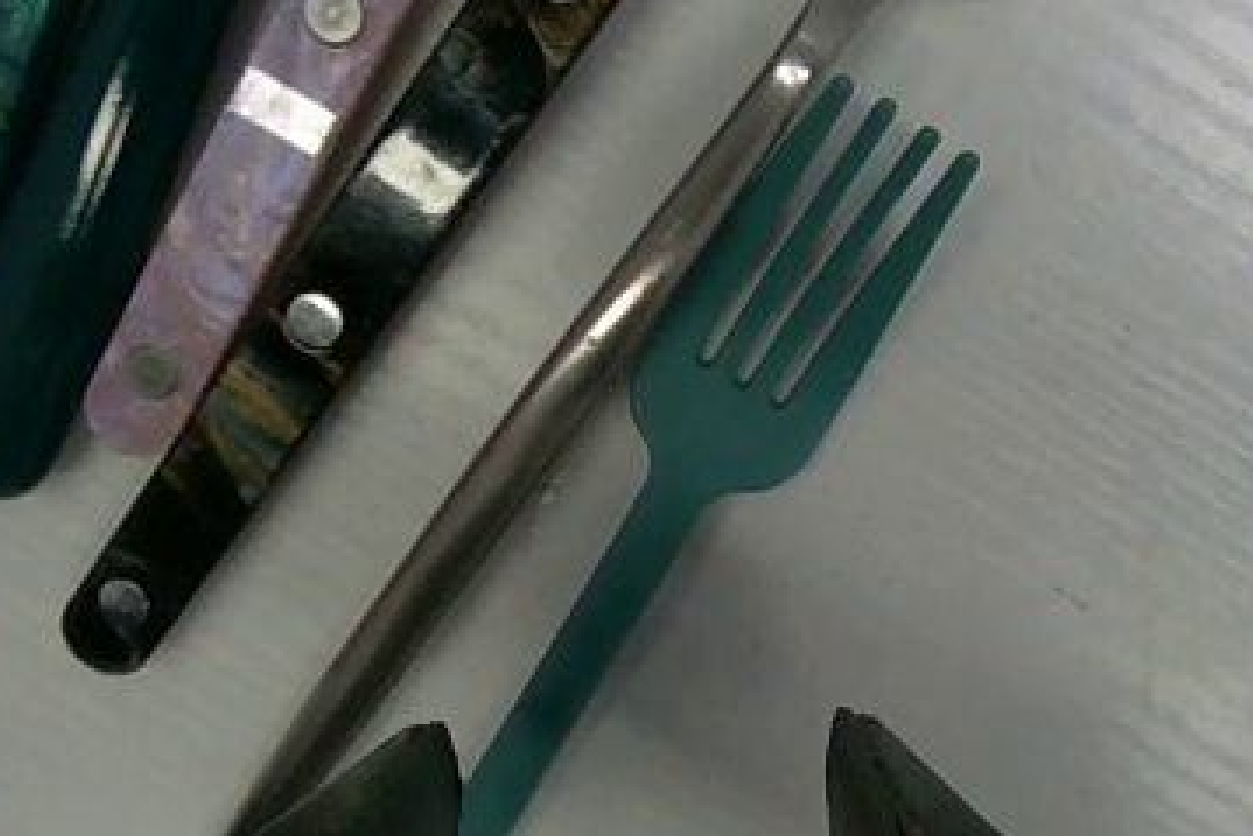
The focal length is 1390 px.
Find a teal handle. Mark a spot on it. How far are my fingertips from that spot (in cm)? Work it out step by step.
Where the fingertips would meet: pixel (641, 749), depth ≈ 14.9 cm
Teal handle: pixel (89, 201), depth ≈ 14.7 cm
Ahead = object depth − fingertip depth = 14.7 − 14.9 = -0.2 cm
Right of the fingertips ≈ -5.9 cm
Down from the fingertips ≈ -5.9 cm
Distance = √(ahead² + right² + down²) = √((-0.2)² + (-5.9)² + (-5.9)²) = 8.3 cm
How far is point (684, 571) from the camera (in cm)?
16.8
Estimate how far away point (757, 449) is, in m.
0.159
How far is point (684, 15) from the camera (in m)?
0.143
